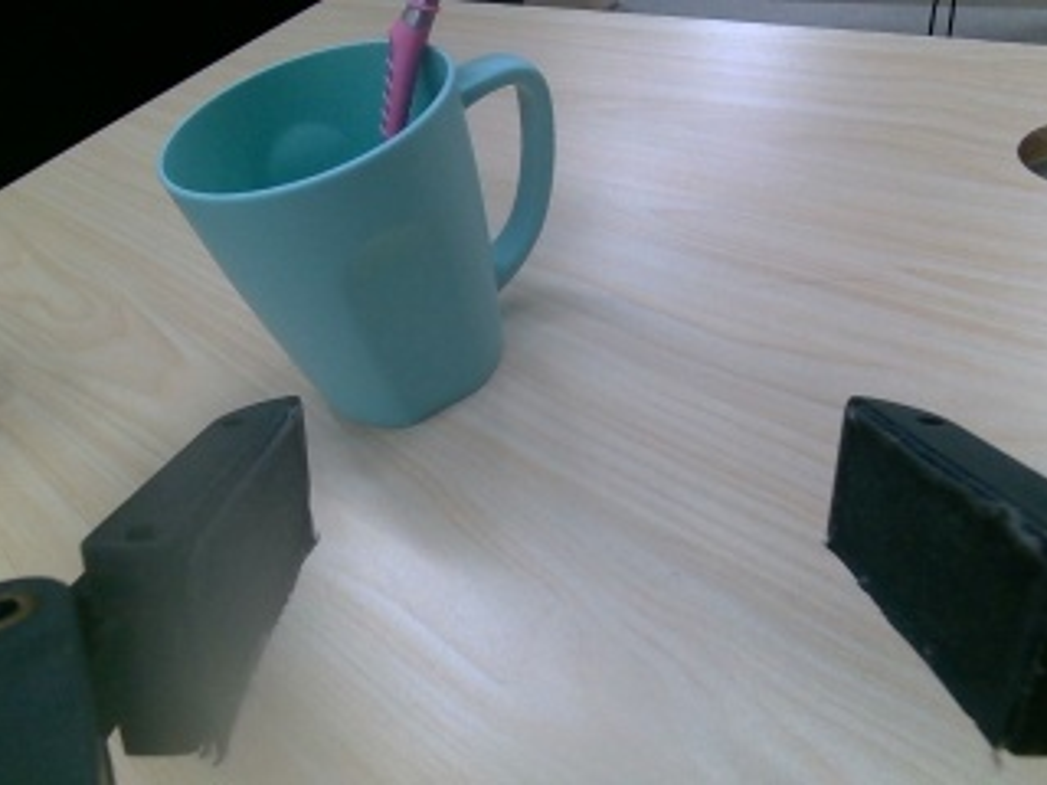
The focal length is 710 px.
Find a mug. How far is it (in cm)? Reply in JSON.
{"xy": [358, 246], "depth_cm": 18.5}
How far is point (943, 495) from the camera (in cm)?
7.6
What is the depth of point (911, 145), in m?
0.296
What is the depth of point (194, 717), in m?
0.069
